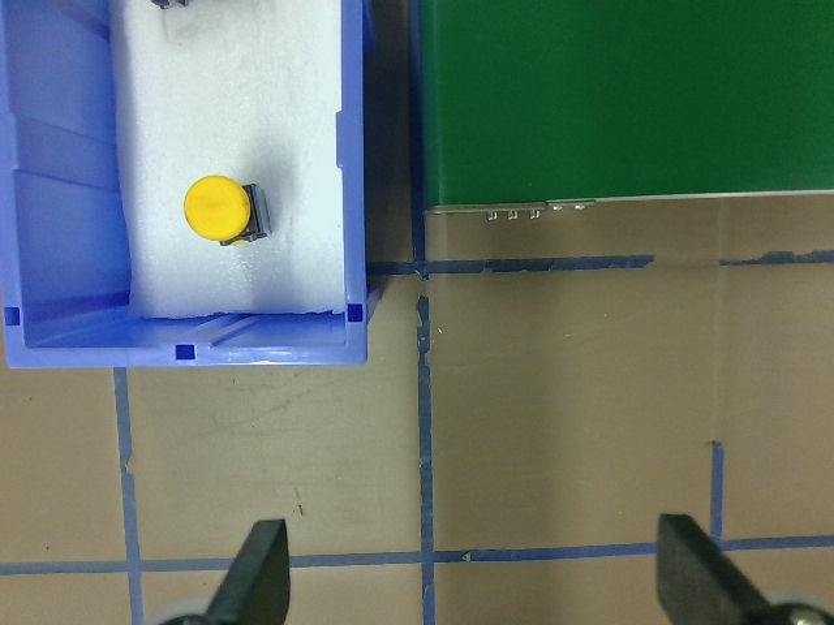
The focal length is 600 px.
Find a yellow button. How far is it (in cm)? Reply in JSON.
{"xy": [218, 211], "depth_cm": 36.2}
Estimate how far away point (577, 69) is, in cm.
39.4
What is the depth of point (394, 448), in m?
0.488
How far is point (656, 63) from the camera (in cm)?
39.6
